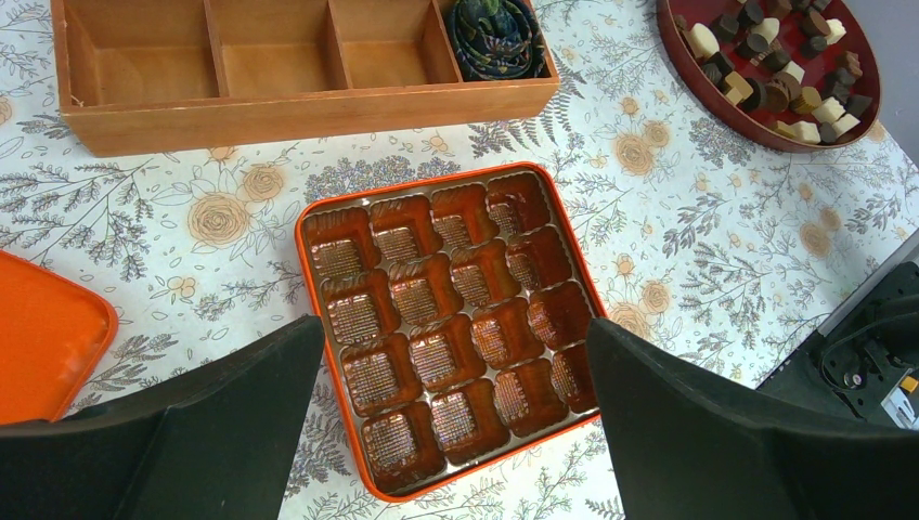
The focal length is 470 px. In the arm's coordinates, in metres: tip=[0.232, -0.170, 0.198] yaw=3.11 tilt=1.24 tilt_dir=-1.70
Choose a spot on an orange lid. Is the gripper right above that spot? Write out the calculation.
Orange lid: at (59, 322)
Going straight down, the gripper lands at: (386, 384)
Offset right in the picture ~ -0.197 m
Offset up in the picture ~ 0.030 m
Picture right, in the arm's axes = (cos(yaw), sin(yaw)) = (cos(3.11), sin(3.11)) = (-1.000, 0.032)
Picture up, in the arm's axes = (-sin(yaw), cos(yaw)) = (-0.032, -1.000)
Move = offset right * picture right + offset up * picture up = -0.197 * (-1.000, 0.032) + 0.030 * (-0.032, -1.000) = (0.196, -0.036) m
Target = tip + move = (0.232, -0.170) + (0.196, -0.036) = (0.428, -0.206) m
Length of the move = sqrt(0.196**2 + (-0.036)**2) = 0.199 m
Lined up (within 0.02 m)? 0.199 >= 0.02, so no
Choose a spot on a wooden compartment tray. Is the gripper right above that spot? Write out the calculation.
Wooden compartment tray: at (190, 75)
Going straight down, the gripper lands at: (386, 384)
Offset right in the picture ~ -0.160 m
Offset up in the picture ~ 0.220 m
Picture right, in the arm's axes = (cos(yaw), sin(yaw)) = (cos(3.11), sin(3.11)) = (-1.000, 0.032)
Picture up, in the arm's axes = (-sin(yaw), cos(yaw)) = (-0.032, -1.000)
Move = offset right * picture right + offset up * picture up = -0.160 * (-1.000, 0.032) + 0.220 * (-0.032, -1.000) = (0.153, -0.225) m
Target = tip + move = (0.232, -0.170) + (0.153, -0.225) = (0.385, -0.395) m
Length of the move = sqrt(0.153**2 + (-0.225)**2) = 0.272 m
Lined up (within 0.02 m)? 0.272 >= 0.02, so no
